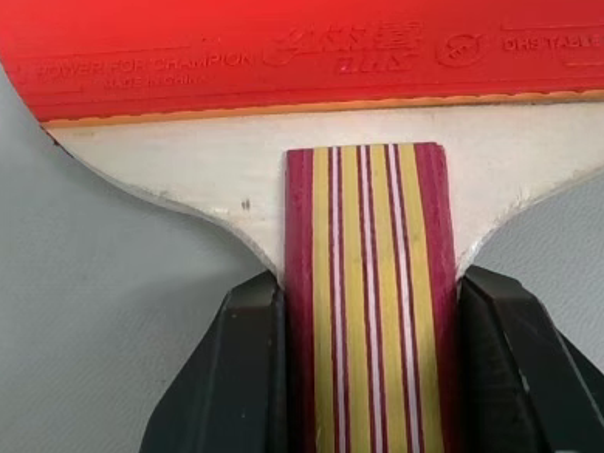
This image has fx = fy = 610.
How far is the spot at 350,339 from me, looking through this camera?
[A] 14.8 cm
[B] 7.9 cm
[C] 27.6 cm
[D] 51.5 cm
B

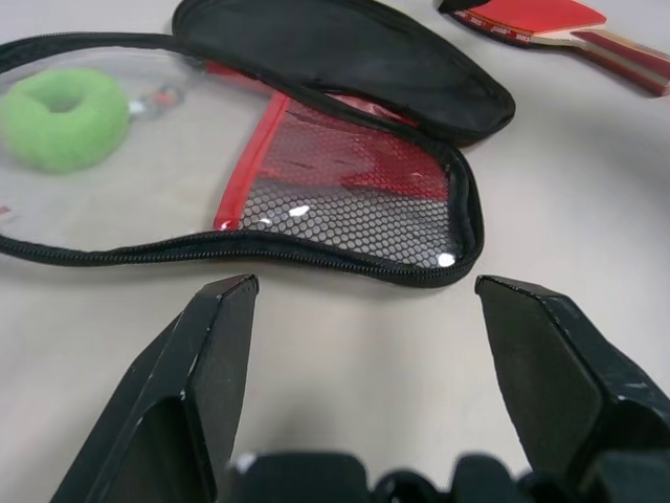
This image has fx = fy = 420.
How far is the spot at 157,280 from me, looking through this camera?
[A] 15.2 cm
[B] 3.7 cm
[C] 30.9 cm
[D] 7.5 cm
A

